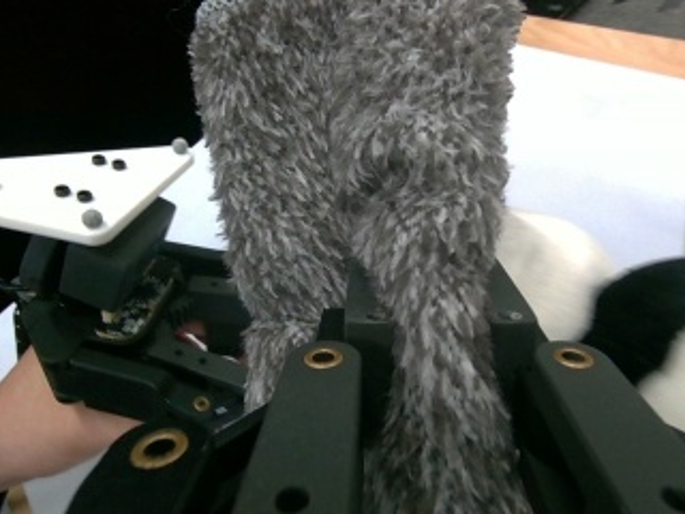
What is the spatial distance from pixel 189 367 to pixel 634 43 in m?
0.424

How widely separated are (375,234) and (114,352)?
15.0 cm

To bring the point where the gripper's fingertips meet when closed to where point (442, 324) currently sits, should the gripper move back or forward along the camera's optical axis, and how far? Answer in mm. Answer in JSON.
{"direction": "back", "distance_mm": 37}

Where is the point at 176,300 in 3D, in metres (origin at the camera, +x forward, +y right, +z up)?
(0.217, -0.074, -0.020)

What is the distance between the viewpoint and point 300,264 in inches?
4.00

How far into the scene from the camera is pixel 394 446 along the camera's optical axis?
76 mm

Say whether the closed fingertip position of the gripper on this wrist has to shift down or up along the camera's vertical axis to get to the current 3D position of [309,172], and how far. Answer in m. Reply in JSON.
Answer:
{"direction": "up", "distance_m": 0.024}

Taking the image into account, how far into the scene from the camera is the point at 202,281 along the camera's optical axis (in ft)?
0.746

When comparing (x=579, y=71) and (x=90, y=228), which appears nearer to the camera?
(x=90, y=228)

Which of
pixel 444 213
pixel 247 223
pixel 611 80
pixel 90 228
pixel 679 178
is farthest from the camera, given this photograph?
pixel 611 80

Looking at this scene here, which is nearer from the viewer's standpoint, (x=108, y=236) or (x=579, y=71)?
(x=108, y=236)

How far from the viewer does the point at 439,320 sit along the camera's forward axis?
7.4 centimetres

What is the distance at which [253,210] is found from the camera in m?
0.100

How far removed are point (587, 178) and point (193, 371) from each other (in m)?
0.262

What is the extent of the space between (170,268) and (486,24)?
0.179 meters

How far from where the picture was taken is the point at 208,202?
1.391 feet

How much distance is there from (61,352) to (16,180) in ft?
0.214

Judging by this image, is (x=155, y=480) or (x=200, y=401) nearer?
(x=155, y=480)

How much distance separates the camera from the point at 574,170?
0.988ft

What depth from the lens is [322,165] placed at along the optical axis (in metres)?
0.098

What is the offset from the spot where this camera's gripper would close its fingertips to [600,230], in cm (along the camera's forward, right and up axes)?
(15.9, 13.8, 2.3)

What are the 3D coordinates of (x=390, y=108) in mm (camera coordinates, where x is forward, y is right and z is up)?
(83, 9, 27)

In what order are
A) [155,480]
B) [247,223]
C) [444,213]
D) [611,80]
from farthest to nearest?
[611,80]
[247,223]
[444,213]
[155,480]

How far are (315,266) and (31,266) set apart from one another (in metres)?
0.139

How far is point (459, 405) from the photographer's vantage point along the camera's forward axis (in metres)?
0.071

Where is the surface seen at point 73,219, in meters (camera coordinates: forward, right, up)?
(0.156, -0.085, 0.012)

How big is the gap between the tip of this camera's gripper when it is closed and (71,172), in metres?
0.130
